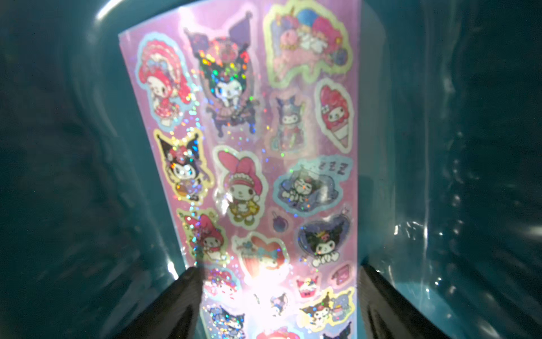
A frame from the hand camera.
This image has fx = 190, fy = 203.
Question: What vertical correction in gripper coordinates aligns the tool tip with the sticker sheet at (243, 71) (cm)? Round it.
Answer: 9 up

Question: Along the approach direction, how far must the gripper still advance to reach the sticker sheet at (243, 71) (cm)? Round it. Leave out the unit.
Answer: 1

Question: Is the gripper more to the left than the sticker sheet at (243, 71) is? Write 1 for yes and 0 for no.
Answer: 0

